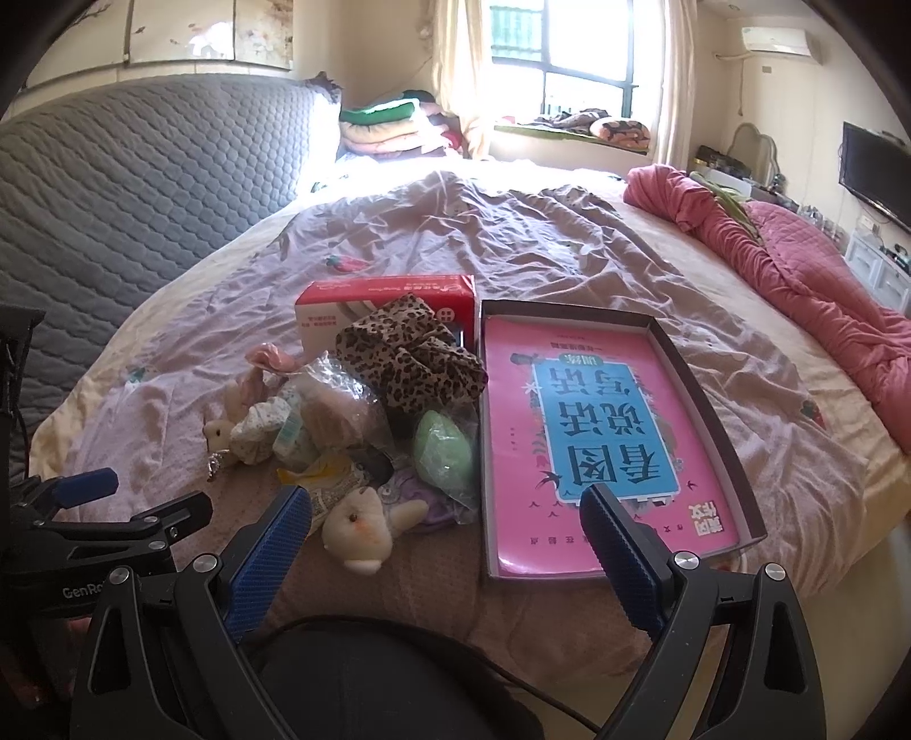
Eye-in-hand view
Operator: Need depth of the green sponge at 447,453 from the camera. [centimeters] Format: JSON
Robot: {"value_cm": 22.6}
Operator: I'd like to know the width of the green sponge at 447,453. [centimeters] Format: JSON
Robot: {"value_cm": 4.1}
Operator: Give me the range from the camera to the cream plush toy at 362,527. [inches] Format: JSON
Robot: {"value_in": 7.6}
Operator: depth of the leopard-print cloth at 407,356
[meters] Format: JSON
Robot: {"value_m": 0.242}
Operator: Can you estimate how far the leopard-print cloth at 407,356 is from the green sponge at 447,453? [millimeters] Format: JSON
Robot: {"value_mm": 71}
